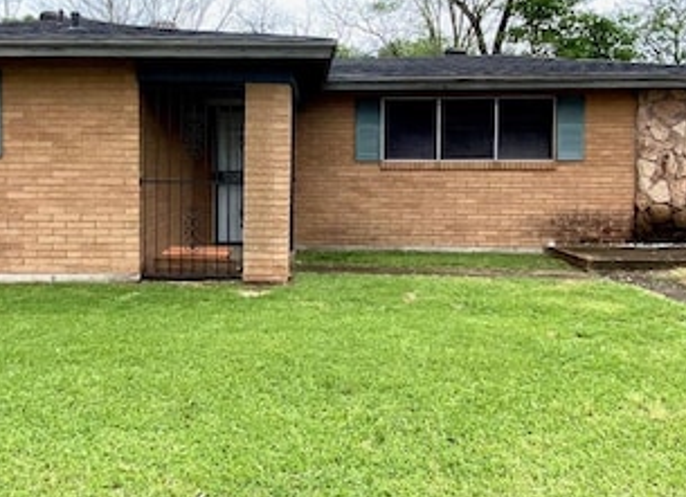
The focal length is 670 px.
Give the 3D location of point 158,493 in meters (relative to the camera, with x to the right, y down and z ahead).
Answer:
(-0.75, 0.96, 2.81)

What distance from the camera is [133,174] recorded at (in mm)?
6622

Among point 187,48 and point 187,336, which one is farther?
point 187,48

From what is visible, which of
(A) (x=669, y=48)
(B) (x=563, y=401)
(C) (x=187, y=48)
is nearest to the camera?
(B) (x=563, y=401)

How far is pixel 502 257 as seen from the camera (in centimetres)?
963

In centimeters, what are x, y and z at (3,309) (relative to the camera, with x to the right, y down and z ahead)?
(-289, 51, 558)

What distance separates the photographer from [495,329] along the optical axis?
537 cm

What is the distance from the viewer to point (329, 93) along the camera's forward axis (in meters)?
9.68

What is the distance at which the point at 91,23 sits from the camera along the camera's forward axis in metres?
9.12

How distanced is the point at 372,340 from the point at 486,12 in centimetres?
2004

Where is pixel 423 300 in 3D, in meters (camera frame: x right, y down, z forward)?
(0.71, 0.43, 6.39)

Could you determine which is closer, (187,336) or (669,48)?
(187,336)

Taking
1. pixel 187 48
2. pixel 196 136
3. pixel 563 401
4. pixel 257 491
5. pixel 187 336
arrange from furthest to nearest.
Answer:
pixel 196 136, pixel 187 48, pixel 187 336, pixel 563 401, pixel 257 491

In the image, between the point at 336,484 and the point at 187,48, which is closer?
the point at 336,484

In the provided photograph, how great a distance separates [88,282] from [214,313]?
1.90 meters

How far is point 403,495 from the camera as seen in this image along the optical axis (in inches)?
114

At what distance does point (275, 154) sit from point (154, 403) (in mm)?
3499

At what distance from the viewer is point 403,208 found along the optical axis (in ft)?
32.8

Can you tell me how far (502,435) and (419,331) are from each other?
5.88ft

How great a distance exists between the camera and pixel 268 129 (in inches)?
262

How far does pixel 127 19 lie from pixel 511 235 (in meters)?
17.8

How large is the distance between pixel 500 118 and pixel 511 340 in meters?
5.53

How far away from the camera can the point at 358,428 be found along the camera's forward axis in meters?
3.50
